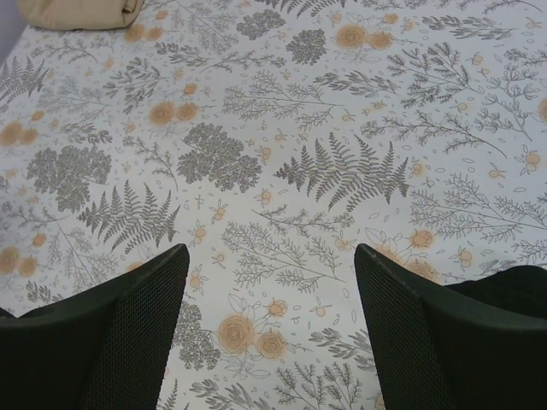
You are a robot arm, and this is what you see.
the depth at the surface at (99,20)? The surface at (99,20) sits about 0.560 m away.
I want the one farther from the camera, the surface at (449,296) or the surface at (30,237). The surface at (30,237) is further away.
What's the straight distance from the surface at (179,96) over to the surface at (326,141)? That's roughly 0.233 m.
